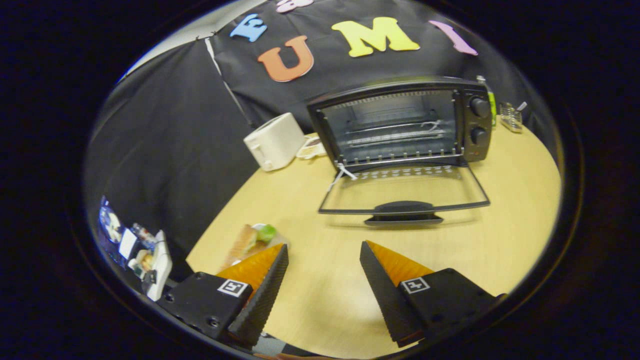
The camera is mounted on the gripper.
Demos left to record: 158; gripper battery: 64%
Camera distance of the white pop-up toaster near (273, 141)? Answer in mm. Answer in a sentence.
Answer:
The white pop-up toaster near (273, 141) appears at a camera distance of 485 mm.
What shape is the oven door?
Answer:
The oven door is roughly rectangular.
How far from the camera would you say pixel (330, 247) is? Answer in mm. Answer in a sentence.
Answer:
The photo places pixel (330, 247) at a depth of 249 mm.
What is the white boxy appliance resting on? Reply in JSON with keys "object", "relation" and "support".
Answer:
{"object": "white boxy appliance", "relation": "on", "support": "table"}
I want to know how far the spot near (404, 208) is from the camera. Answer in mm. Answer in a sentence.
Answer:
Seen from the camera, the spot near (404, 208) lies at a depth of 208 mm.
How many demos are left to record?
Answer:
There are 158 demos left to record.
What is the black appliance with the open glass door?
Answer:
A toaster oven
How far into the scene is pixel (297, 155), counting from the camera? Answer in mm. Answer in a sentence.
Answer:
Measured from the camera, pixel (297, 155) is 567 mm away.
